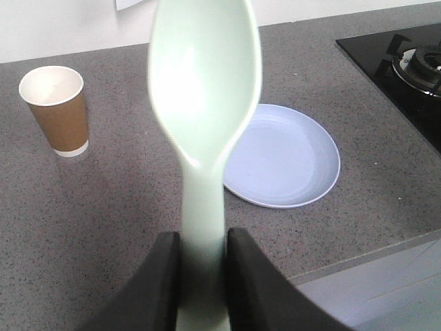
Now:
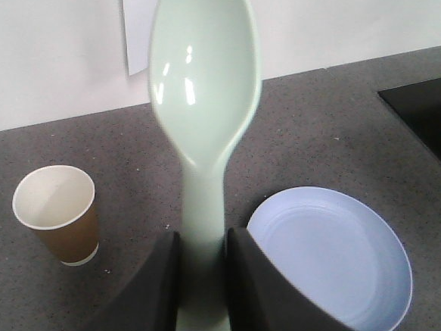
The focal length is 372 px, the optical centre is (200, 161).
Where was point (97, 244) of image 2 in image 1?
[86, 140]
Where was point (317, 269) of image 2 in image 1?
[265, 163]
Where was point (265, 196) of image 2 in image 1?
hidden
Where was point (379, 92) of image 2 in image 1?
[337, 41]
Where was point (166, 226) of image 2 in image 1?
[145, 133]
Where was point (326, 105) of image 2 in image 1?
[289, 50]
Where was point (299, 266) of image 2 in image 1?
[251, 161]
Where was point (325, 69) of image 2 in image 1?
[292, 22]
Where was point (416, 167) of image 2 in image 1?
[360, 96]
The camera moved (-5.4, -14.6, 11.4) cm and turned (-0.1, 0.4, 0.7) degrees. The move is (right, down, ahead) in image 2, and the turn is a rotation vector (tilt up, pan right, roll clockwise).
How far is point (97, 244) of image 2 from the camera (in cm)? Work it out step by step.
Same point in image 1: (86, 140)
Lens distortion: small
With the camera's turn undone = (86, 140) rotated by (0.1, -0.4, -0.7) degrees = (83, 141)
Parallax in y = 141 - 244 = -103 px
Pixels from centre = 141 - 161 = -20 px
Depth = (focal length * move down - pixels from centre * move ahead) / parallax = (372 * (-14.6) - (-20) * 11.4) / (-103) = (-5431.2 - (-228)) / (-103) = -5203.2 / (-103) = 50.5 cm
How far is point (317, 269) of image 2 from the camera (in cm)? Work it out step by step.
Same point in image 1: (265, 163)
Lens distortion: small
With the camera's turn undone = (265, 163) rotated by (0.1, -0.4, -0.7) degrees = (262, 162)
Parallax in y = 162 - 269 = -107 px
Pixels from centre = 162 - 161 = 1 px
Depth = (focal length * move down - pixels from centre * move ahead) / parallax = (372 * (-14.6) - 1 * 11.4) / (-107) = (-5431.2 - 11.4) / (-107) = -5442.6 / (-107) = 50.9 cm
